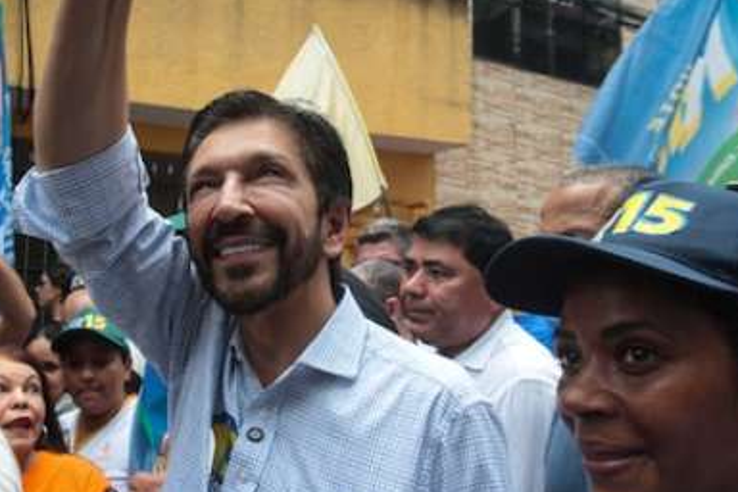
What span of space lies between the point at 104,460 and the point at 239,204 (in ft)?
7.86

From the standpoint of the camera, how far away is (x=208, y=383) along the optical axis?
1.68 m

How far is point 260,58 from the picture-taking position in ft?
31.2

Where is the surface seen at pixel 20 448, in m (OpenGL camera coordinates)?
(-1.16, -0.67, -2.84)

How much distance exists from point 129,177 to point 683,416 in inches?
38.2

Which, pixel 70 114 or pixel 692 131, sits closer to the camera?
pixel 70 114

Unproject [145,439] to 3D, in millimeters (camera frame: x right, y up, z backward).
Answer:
(-873, -751, -3382)

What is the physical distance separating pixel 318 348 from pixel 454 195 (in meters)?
9.81

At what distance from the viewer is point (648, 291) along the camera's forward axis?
1.29 metres

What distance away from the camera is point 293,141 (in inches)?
66.3

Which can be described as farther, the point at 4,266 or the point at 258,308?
the point at 4,266

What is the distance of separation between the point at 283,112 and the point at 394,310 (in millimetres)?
2259

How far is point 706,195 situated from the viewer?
136 cm

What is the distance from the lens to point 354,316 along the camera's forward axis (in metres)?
1.73

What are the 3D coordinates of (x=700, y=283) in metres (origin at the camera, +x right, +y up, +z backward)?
(0.43, -0.05, -1.21)

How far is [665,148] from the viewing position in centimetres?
430

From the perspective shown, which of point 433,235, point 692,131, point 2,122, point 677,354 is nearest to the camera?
point 677,354

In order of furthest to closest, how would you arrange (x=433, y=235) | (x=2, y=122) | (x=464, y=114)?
(x=464, y=114) → (x=2, y=122) → (x=433, y=235)

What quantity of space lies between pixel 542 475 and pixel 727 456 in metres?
1.22

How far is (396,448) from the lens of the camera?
1.52 metres

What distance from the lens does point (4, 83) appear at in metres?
5.32

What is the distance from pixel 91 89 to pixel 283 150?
371 millimetres

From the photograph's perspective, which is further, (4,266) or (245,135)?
(4,266)
